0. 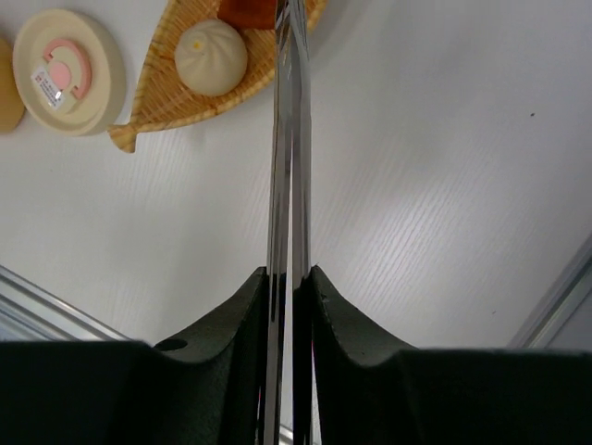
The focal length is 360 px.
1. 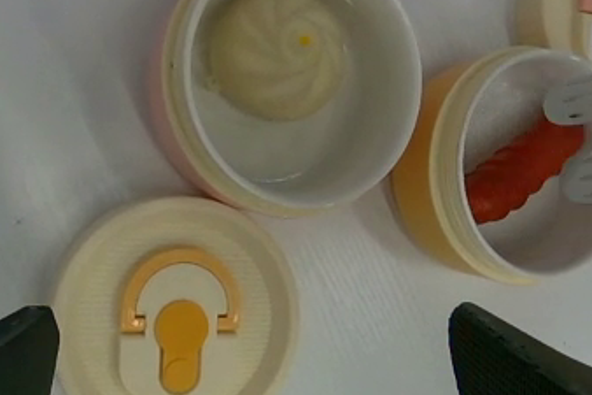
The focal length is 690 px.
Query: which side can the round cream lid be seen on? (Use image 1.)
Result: left
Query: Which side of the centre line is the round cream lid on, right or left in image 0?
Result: left
